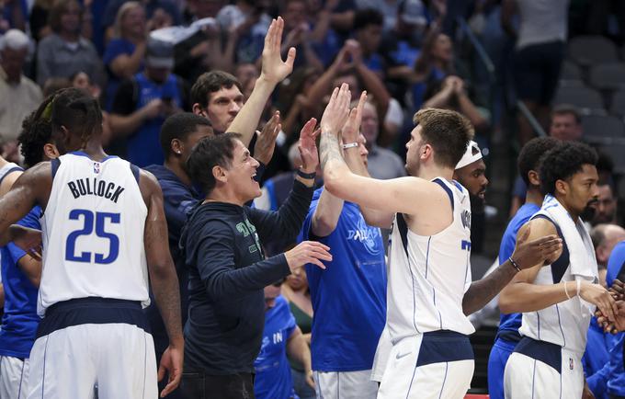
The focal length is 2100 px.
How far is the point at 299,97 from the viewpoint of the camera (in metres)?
21.0

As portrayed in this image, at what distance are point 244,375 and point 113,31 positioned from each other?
1308cm

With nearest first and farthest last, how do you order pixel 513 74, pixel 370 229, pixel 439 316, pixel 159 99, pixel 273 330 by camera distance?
1. pixel 439 316
2. pixel 370 229
3. pixel 273 330
4. pixel 159 99
5. pixel 513 74

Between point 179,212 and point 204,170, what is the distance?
28.6 inches

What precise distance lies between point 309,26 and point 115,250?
15.7 m

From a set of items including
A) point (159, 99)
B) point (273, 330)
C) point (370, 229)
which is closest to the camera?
point (370, 229)

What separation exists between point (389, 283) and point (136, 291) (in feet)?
3.93

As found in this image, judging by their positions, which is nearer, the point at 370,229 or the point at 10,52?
the point at 370,229

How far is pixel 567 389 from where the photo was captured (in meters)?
11.0

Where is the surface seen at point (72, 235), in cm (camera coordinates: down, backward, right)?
(17, -978, -112)

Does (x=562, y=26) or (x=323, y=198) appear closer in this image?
(x=323, y=198)

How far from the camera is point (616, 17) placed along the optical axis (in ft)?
105

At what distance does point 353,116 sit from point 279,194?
7899mm

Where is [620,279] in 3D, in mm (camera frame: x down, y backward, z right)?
(439, -11453, 1682)

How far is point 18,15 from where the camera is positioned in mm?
22812

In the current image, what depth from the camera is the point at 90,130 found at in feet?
33.4

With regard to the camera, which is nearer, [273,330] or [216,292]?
[216,292]

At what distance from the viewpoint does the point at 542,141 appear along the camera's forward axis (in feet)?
40.7

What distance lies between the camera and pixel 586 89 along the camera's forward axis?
2825 cm

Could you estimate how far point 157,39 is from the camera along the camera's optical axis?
781 inches

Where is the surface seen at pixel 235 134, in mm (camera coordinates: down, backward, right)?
(-336, -10906, -399)

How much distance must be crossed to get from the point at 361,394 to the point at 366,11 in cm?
1389

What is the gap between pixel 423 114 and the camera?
10156 mm
